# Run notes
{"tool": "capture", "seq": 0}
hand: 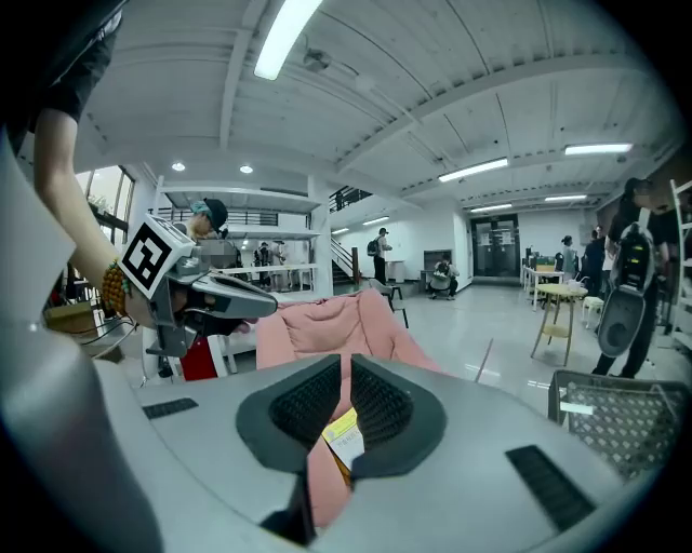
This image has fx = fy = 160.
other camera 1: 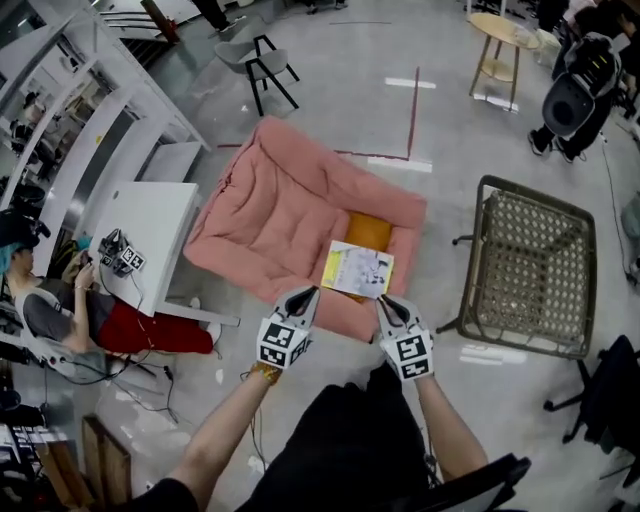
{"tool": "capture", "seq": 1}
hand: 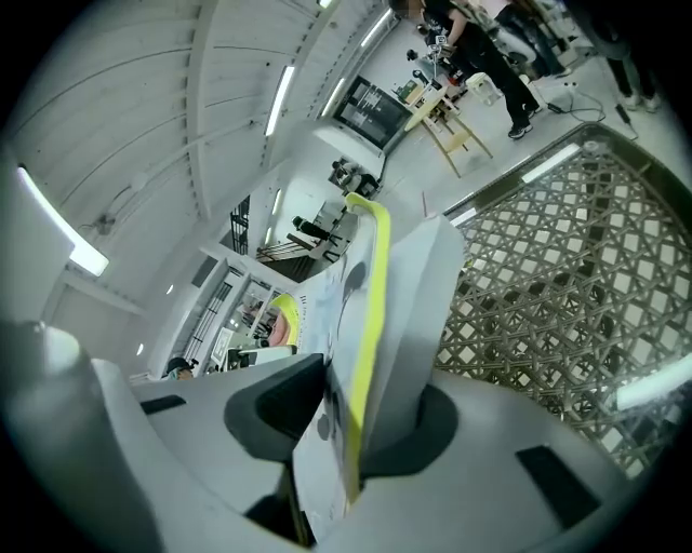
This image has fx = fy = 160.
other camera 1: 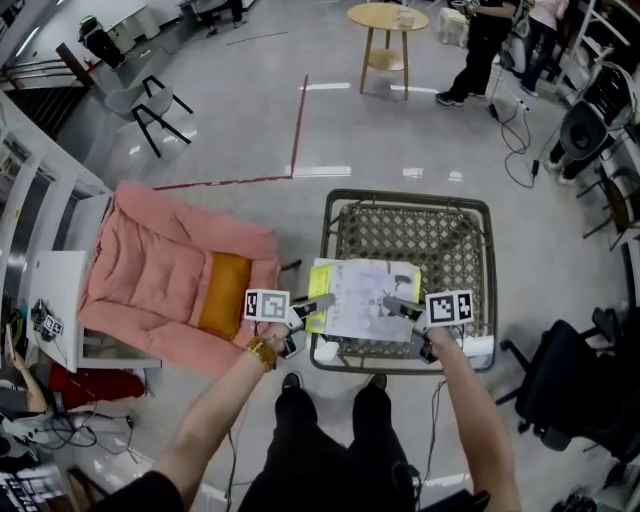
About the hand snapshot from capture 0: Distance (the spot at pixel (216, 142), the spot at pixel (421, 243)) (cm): 536
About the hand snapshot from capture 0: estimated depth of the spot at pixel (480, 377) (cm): 102
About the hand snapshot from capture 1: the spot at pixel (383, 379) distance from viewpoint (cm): 7
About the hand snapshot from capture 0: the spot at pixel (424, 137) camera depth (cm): 193
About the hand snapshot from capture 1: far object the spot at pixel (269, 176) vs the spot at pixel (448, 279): spot at pixel (269, 176)
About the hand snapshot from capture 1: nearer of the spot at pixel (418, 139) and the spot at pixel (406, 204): spot at pixel (406, 204)
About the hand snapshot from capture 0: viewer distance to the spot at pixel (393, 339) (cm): 70
